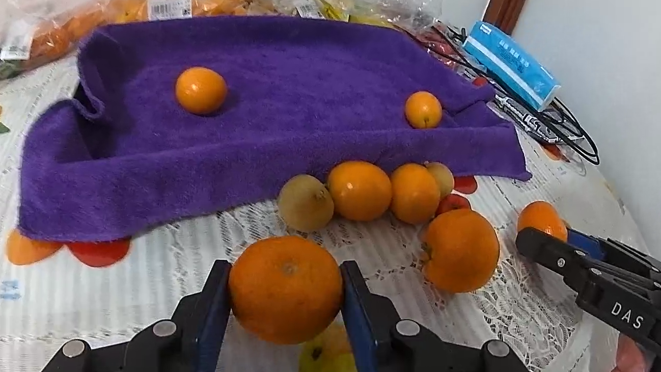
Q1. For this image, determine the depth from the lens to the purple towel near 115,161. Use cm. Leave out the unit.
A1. 12.6

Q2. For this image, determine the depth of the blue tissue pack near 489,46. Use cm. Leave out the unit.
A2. 35.4

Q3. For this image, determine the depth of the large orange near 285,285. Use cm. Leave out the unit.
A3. 9.3

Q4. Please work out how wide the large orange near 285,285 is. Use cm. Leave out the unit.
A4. 3.7

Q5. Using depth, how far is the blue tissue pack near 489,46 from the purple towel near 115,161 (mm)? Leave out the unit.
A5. 482

